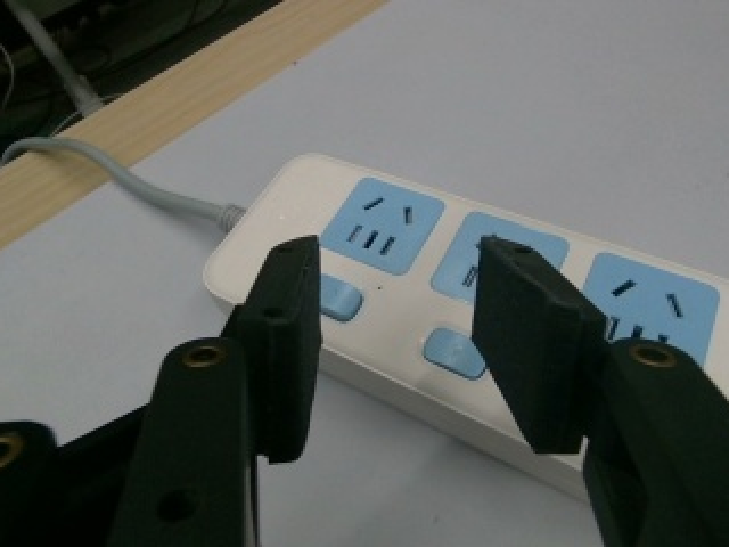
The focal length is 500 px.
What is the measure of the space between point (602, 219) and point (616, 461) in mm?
146

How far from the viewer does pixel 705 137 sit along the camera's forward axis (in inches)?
8.32

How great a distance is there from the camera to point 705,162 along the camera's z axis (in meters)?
0.204

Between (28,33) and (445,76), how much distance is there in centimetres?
132.1

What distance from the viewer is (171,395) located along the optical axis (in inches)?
2.58

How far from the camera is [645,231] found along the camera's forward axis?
190 mm

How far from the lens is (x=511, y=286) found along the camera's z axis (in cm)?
9.3

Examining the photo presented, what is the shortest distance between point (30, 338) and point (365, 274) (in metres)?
0.146

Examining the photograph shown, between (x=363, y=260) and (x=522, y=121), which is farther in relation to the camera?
(x=522, y=121)

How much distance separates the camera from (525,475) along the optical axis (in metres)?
0.148

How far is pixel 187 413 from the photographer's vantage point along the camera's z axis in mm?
63

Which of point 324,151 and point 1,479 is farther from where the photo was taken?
point 324,151

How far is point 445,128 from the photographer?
9.29 inches

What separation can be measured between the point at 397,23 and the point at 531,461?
9.97 inches

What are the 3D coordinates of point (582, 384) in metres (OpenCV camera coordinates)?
(0.035, 0.018, 0.080)

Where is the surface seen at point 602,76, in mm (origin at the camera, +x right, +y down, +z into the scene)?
(117, -97, 241)

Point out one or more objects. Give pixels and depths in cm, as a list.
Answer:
- strip [668, 299]: 14.1 cm

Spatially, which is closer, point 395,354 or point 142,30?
point 395,354
